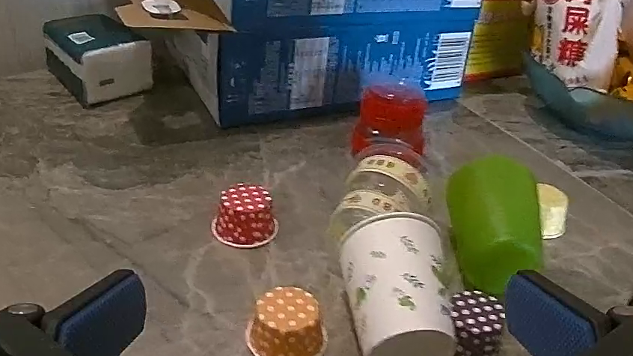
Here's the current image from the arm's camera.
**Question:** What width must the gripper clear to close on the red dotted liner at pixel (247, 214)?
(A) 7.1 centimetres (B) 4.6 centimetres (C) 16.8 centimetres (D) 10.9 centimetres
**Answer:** B

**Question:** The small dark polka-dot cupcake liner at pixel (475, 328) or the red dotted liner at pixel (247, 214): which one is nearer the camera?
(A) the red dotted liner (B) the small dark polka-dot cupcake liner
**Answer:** B

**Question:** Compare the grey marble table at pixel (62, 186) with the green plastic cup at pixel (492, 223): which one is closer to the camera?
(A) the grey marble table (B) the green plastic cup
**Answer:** B

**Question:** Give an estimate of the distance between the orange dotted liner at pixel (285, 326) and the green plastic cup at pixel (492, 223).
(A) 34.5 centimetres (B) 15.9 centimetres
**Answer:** B

